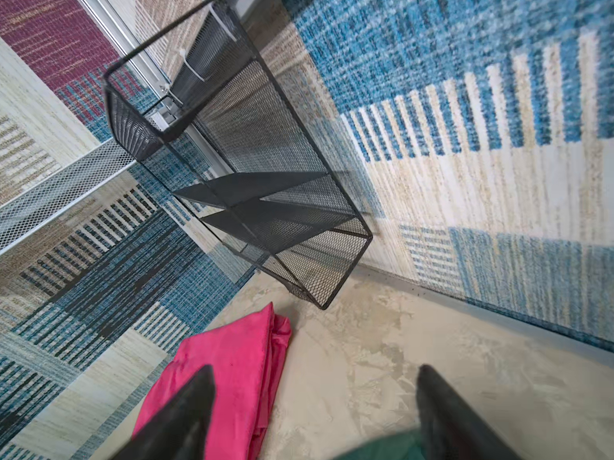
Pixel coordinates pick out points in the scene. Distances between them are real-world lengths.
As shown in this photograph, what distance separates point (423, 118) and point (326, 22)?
11.4 centimetres

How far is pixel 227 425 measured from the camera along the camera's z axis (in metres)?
0.353

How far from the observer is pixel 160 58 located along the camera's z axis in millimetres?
499

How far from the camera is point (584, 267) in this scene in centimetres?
20.9

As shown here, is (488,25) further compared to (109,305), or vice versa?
(109,305)

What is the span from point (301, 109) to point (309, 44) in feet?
0.259

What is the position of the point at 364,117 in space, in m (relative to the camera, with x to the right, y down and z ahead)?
(0.059, -0.109, 0.271)

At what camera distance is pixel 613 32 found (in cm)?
12.5

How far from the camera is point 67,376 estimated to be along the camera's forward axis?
549 millimetres

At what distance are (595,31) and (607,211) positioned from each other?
0.367 ft

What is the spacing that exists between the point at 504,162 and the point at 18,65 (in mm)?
718

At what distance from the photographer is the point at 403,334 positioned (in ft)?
1.111

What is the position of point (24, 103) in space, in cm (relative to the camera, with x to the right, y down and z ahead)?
(-48.4, -20.3, 46.9)

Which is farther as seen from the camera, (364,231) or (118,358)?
(118,358)

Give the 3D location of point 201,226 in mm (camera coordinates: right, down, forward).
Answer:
(-256, -7, 655)

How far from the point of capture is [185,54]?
34.4 centimetres

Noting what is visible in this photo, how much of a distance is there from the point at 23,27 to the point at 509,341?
826 millimetres

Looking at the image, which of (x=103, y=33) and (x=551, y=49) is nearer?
(x=551, y=49)

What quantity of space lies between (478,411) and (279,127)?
0.385 metres

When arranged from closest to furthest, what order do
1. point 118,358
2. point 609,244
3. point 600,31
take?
1. point 600,31
2. point 609,244
3. point 118,358

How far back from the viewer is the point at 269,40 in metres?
0.286

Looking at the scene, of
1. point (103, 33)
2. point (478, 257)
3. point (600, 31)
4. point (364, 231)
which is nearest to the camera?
point (600, 31)

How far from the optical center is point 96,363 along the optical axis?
1.877 ft
